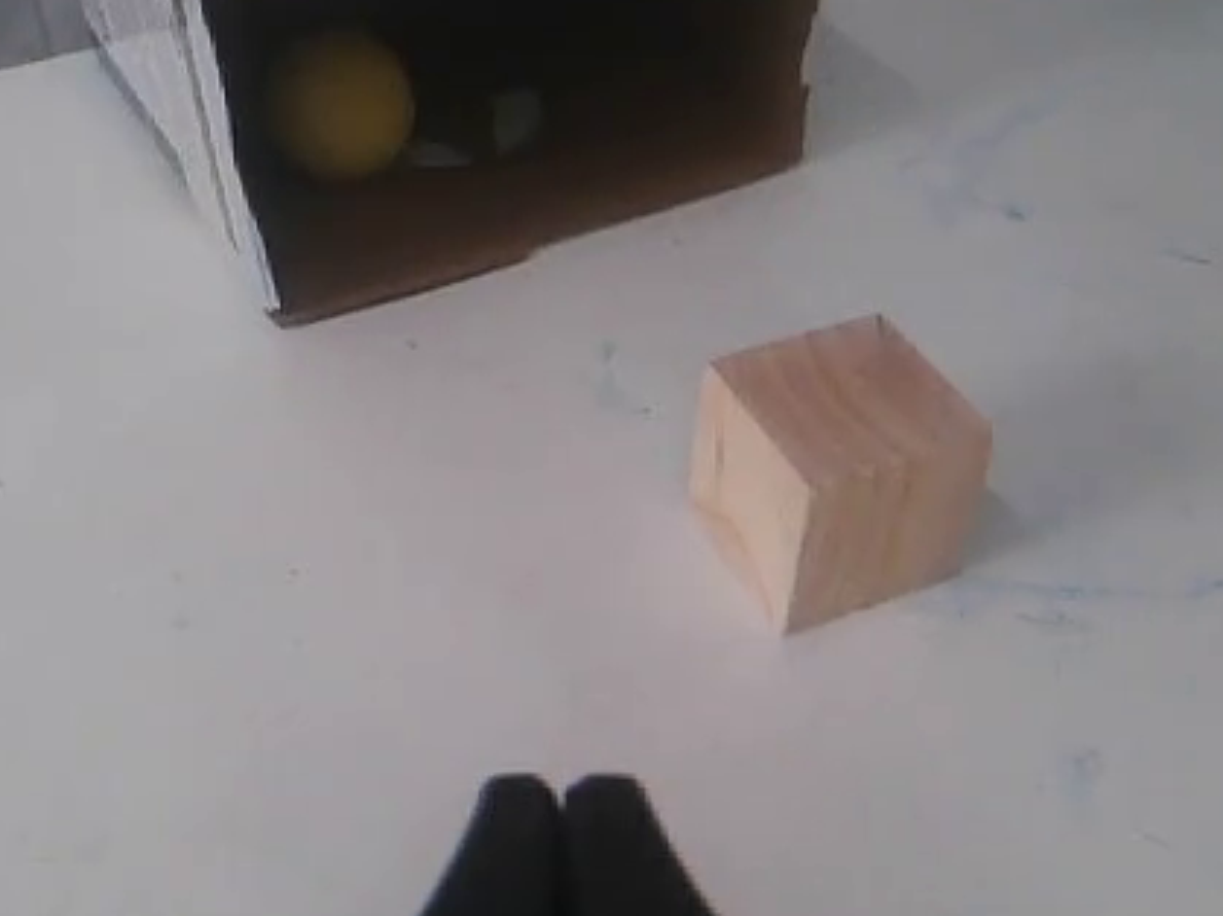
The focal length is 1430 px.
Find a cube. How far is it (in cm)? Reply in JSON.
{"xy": [839, 453], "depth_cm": 38.6}
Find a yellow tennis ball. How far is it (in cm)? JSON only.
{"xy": [340, 103], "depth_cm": 53.1}
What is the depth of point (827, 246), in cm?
55.6
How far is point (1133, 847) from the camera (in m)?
0.371
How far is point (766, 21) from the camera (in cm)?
55.0
